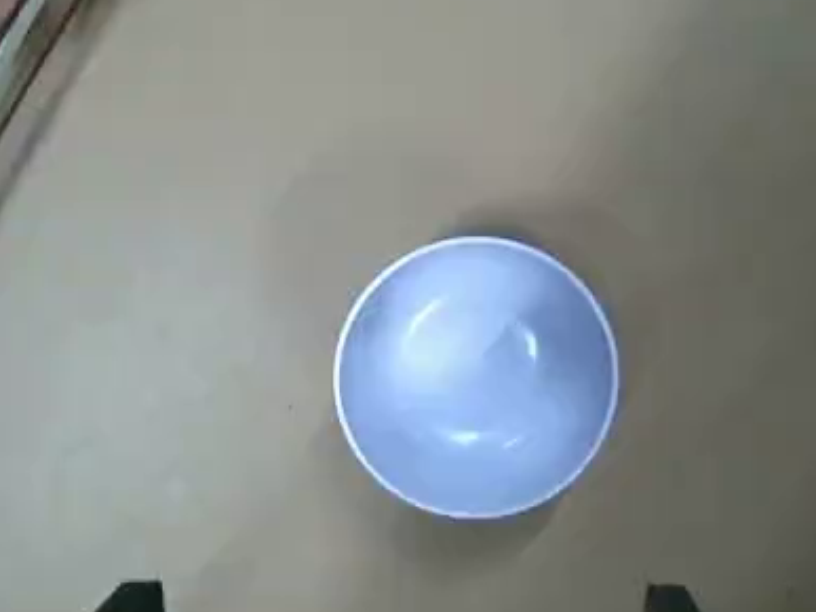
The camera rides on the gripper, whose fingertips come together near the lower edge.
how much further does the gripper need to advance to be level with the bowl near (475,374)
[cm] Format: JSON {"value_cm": 28.8}
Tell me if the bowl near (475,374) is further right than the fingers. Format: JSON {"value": true}
